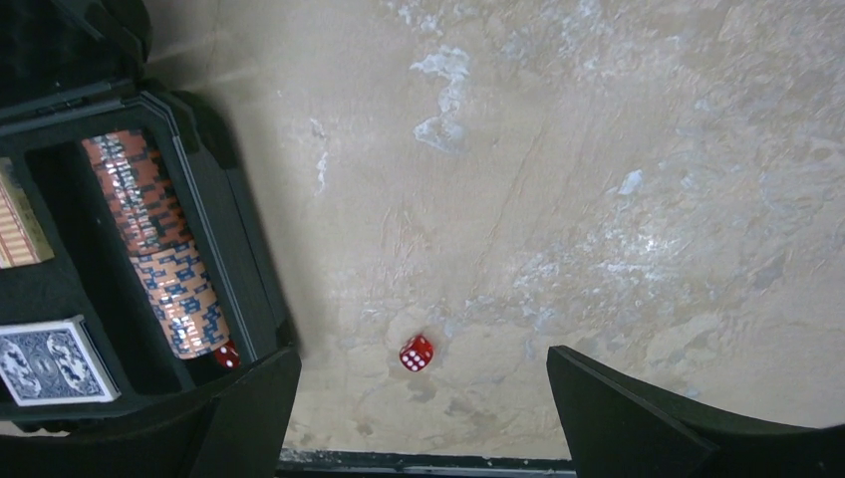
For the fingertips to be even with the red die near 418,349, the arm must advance 8.8 centimeters.
